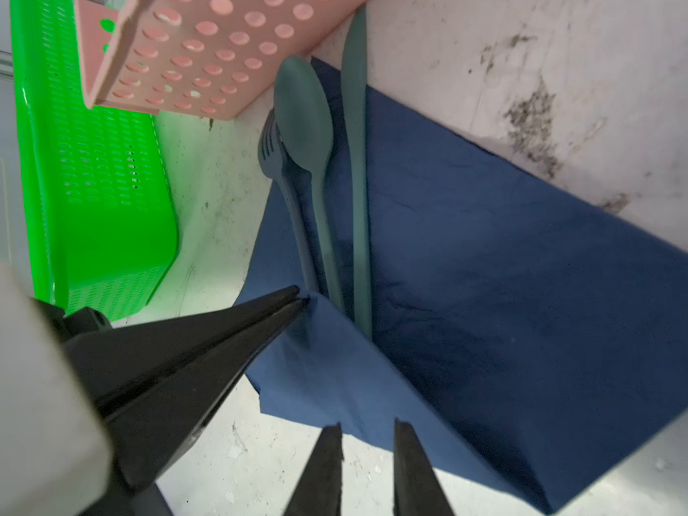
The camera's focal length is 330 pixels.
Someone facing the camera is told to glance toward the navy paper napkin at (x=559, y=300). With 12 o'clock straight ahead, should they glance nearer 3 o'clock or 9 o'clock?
9 o'clock

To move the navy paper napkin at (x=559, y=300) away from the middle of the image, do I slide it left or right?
right

